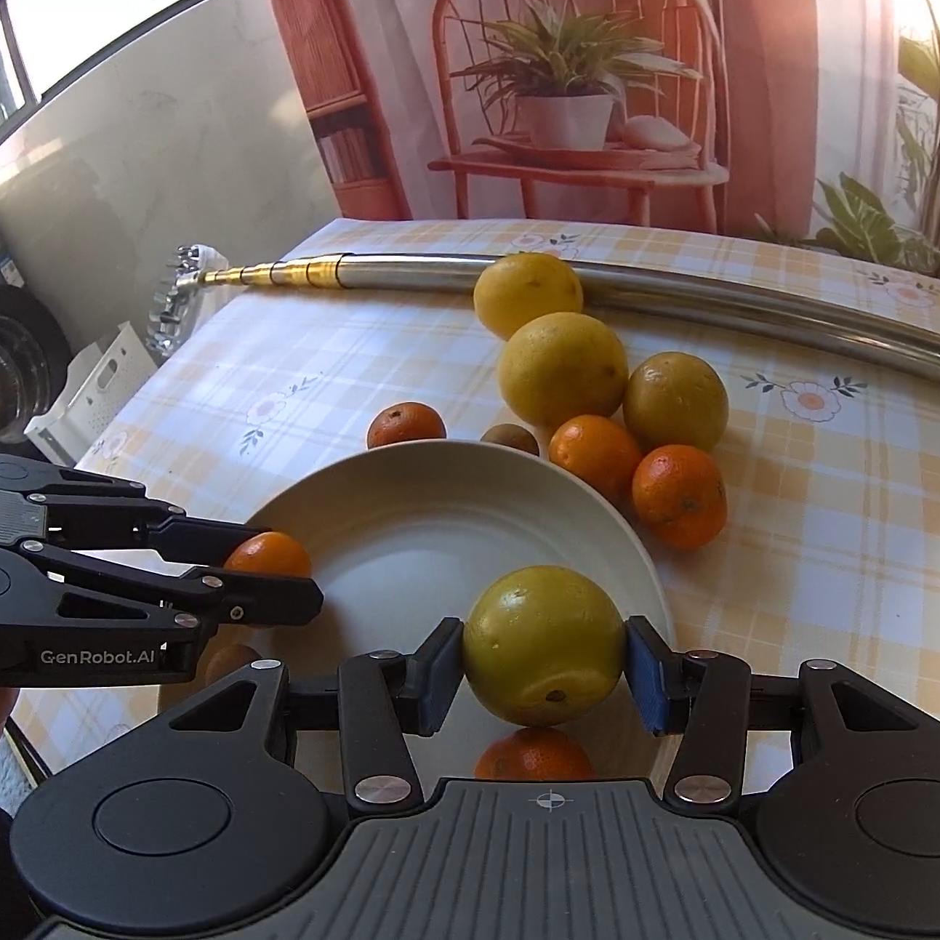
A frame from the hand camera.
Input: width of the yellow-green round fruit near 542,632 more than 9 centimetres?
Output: No.
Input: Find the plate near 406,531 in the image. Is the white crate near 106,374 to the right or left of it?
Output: Left.
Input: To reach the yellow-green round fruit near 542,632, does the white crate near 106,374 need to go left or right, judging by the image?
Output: Right.
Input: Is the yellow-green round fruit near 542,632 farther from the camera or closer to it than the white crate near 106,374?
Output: Closer.
